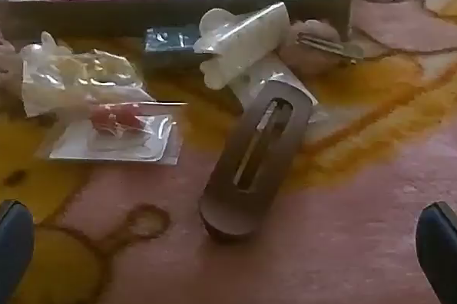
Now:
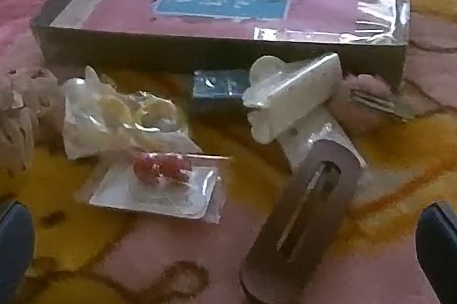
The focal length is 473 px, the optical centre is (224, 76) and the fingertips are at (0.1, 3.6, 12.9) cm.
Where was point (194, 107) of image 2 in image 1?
[148, 62]
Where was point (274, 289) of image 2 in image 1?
[234, 221]
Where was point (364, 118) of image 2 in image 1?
[313, 61]
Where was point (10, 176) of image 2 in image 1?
out of view
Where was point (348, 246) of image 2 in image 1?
[304, 179]
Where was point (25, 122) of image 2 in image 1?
out of view
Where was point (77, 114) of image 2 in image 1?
[34, 74]
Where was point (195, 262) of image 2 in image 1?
[155, 204]
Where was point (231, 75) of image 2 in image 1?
[182, 30]
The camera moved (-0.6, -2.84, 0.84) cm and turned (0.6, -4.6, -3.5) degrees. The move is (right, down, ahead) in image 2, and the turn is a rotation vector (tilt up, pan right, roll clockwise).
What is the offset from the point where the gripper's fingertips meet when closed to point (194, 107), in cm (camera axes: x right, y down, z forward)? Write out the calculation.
In image 1: (148, 62)
Lens distortion: small
With the camera's turn undone = (148, 62) rotated by (-0.6, 4.6, 3.5) degrees = (187, 64)
Disparity in y = 64 - 107 = -43 px
Pixels from centre = 64 - 76 = -12 px
Depth = (focal length * move down - pixels from centre * move ahead) / disparity = (473 * (-2.84) - (-12) * 0.84) / (-43) = (-1343.32 - (-10.08)) / (-43) = -1333.24 / (-43) = 31.0 cm
Right of the camera = (x - centre x) * depth / focal length = (194 - 224) * 31.0 / 473 = -2.0 cm
Down from the camera = (y - centre y) * depth / focal length = (107 - 76) * 31.0 / 473 = 2.0 cm
From the fingertips = (right, down, depth) - fingertips = (-2.0, 2.0, 31.0) - (0.1, 3.6, 12.9) = (-2.1, -1.6, 18.1) cm
If I closed now, would that point be between the fingertips? no
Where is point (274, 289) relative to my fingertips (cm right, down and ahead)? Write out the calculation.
In image 1: (234, 221)
Lens distortion: too large to triangulate
Estimated depth ~ 19.8 cm
Right of the camera ~ 2.3 cm
Down from the camera ~ 9.7 cm
From the fingertips = (right, down, depth) - fingertips = (2.3, 9.7, 19.8) - (0.1, 3.6, 12.9) = (2.2, 6.1, 6.9) cm
If I closed now, would that point be between the fingertips? no
